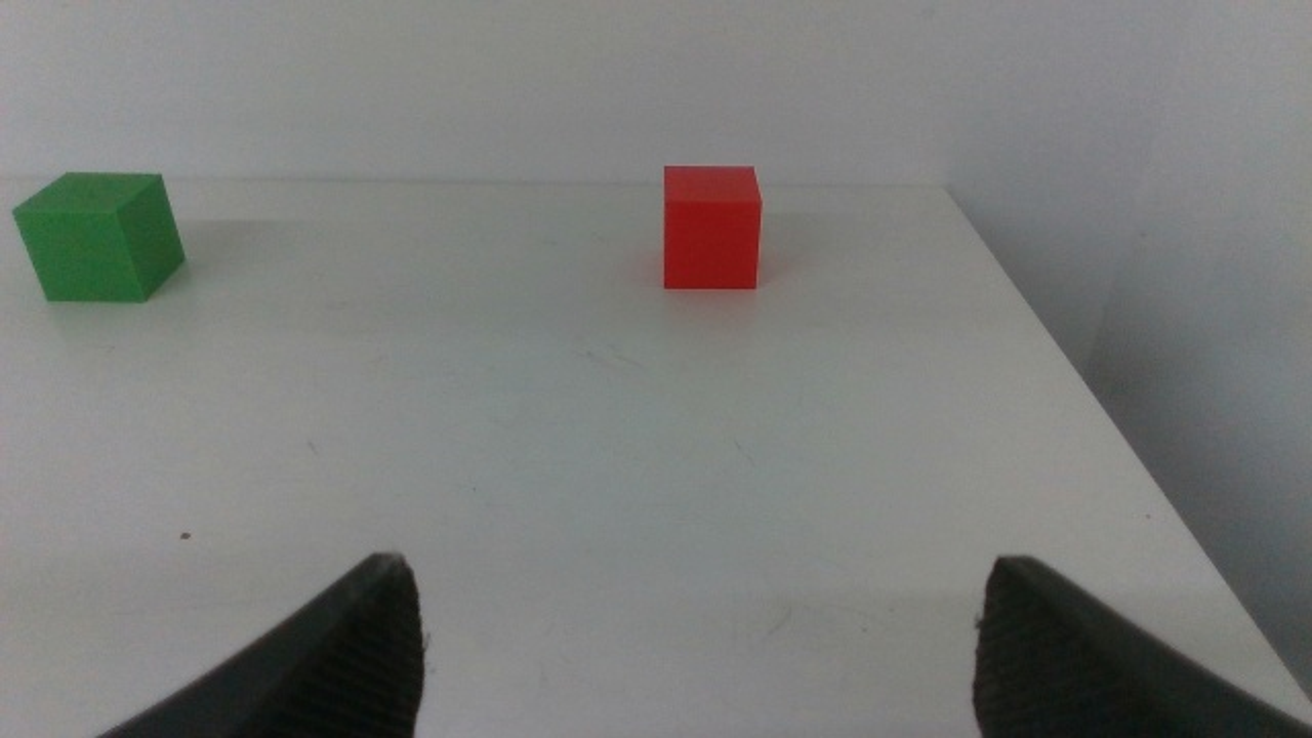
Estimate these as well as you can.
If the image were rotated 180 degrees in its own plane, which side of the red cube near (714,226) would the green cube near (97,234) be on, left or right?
right
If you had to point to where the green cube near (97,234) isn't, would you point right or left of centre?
right
